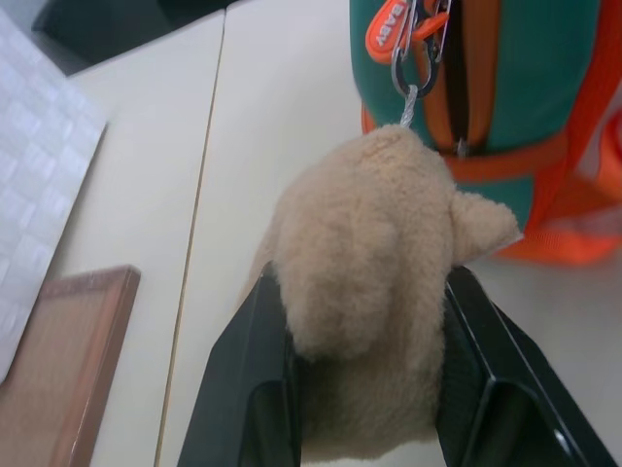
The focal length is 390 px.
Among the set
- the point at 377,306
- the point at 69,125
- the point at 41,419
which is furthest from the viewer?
the point at 69,125

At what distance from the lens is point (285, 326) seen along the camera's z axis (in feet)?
0.200

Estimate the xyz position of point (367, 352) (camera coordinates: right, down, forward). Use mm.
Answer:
(10, 20, 64)

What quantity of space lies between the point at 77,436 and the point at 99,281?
130 mm

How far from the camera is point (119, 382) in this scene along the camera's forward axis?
0.286 meters

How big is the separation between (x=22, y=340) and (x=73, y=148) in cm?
19.8

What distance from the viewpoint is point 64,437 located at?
0.877 feet

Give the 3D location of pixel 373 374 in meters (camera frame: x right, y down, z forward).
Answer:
(0.011, 0.023, 0.064)

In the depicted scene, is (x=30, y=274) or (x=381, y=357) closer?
(x=381, y=357)

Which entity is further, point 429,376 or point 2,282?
point 2,282

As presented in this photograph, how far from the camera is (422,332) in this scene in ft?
0.210

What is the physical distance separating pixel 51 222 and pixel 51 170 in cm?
5.3

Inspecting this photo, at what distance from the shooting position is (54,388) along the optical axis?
296mm

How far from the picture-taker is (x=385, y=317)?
6.4cm

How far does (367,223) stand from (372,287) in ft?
0.036

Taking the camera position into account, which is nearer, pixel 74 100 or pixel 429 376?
pixel 429 376

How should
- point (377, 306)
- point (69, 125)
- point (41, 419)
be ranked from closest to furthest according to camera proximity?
point (377, 306) → point (41, 419) → point (69, 125)

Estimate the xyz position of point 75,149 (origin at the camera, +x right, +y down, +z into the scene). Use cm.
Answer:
(-25.2, -9.2, 40.6)

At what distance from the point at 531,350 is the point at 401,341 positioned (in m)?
0.020

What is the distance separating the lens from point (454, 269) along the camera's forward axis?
0.072 metres

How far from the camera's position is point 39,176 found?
1.175ft

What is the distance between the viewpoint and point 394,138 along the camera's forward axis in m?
0.085

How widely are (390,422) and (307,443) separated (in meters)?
0.016
